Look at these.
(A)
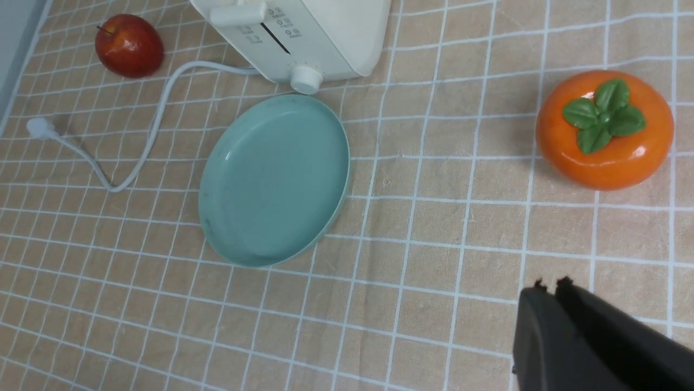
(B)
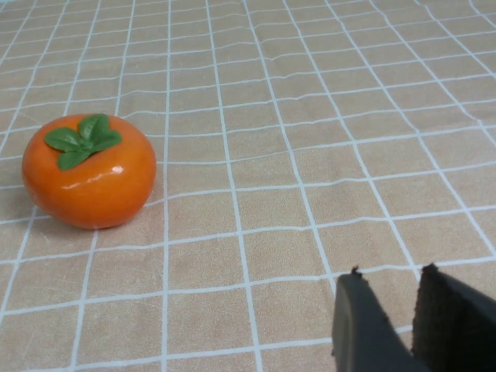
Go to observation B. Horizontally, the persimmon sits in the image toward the left.
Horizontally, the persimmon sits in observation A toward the right.
